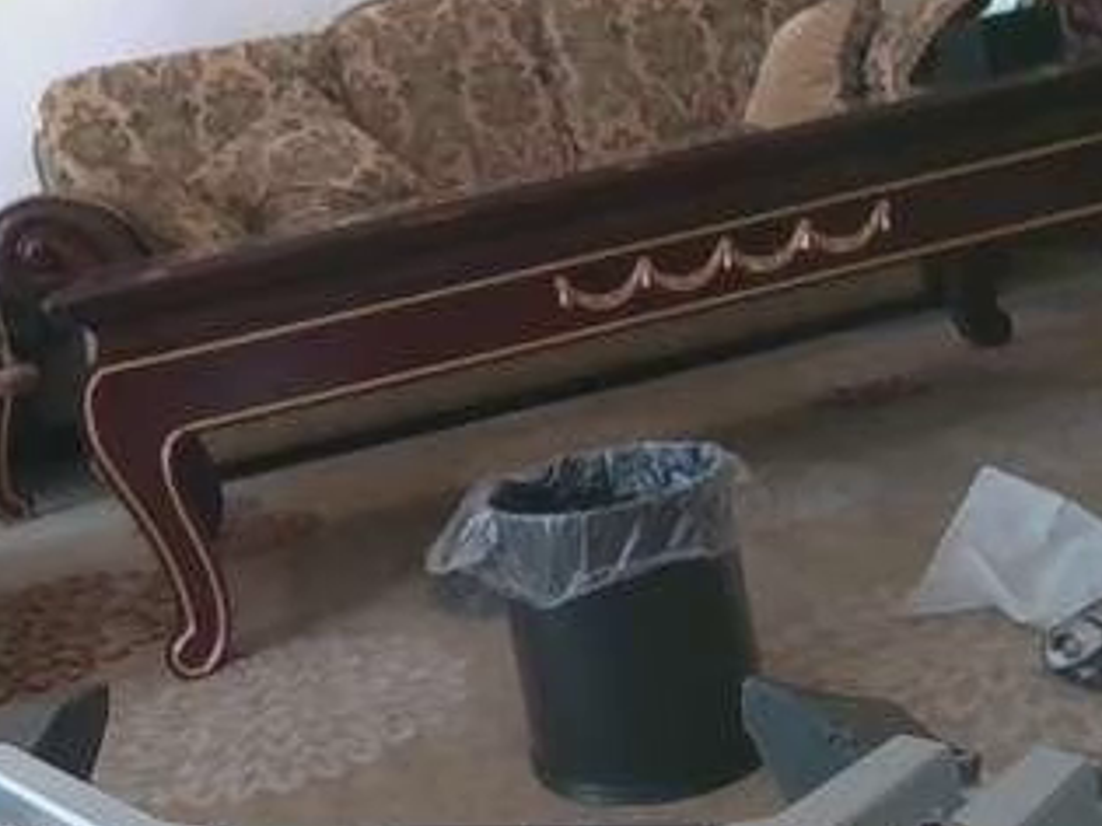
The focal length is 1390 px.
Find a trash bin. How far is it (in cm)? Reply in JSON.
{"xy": [606, 547], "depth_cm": 113.9}
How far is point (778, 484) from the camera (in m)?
2.006
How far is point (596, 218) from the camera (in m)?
1.737
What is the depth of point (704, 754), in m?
1.171
